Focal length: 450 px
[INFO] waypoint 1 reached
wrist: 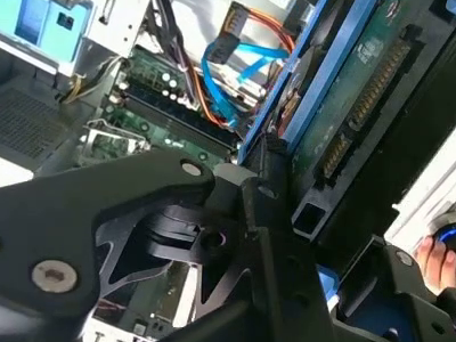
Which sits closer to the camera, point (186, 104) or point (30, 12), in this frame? Point (30, 12)
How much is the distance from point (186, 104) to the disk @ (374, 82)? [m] About 0.404 meters
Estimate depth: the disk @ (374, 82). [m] About 0.107 meters
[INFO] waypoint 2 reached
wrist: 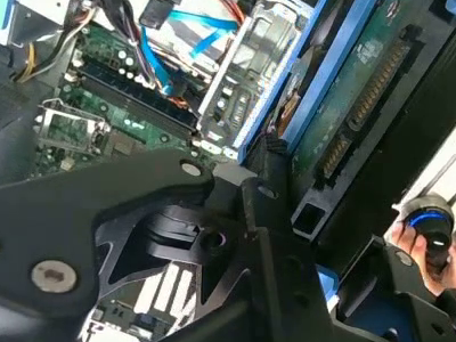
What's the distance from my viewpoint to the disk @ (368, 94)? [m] About 0.108 meters
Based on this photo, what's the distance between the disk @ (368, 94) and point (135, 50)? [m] About 0.412 meters
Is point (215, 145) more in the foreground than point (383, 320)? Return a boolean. False
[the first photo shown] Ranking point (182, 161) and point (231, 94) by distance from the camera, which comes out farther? Point (231, 94)
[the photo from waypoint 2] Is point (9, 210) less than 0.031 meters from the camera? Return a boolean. False
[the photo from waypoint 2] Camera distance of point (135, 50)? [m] About 0.487 meters
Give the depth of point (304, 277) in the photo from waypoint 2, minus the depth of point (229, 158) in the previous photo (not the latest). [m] -0.450 meters
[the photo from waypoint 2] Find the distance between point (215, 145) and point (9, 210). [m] About 0.306 meters
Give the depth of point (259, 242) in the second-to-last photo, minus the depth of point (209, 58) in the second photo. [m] -0.350 meters
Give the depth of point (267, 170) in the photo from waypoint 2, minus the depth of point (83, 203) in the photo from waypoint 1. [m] 0.048 meters
